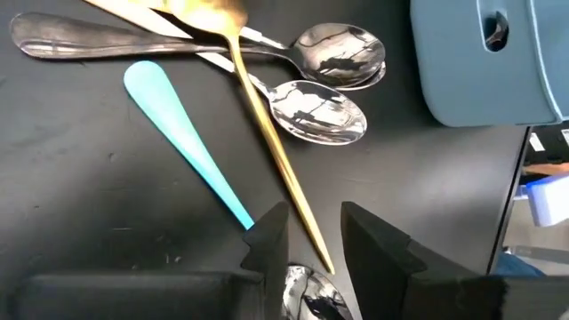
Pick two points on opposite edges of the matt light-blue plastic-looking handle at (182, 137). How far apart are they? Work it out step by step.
True size: about 8.1 cm
Edge pixels: (133, 63), (239, 221)
Apparent size = sqrt((239 - 133)^2 + (221 - 63)^2) = 190 px
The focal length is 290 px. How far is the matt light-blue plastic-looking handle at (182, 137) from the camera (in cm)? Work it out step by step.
Distance from the camera = focal length * true size / apparent size = 290 * 8.1 / 190 = 12.4 cm
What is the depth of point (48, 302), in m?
0.036
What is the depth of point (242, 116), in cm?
14.2
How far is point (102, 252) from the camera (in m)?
0.108
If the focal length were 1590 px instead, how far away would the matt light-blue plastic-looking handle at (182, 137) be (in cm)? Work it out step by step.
Distance from the camera = focal length * true size / apparent size = 1590 * 8.1 / 190 = 67.8 cm
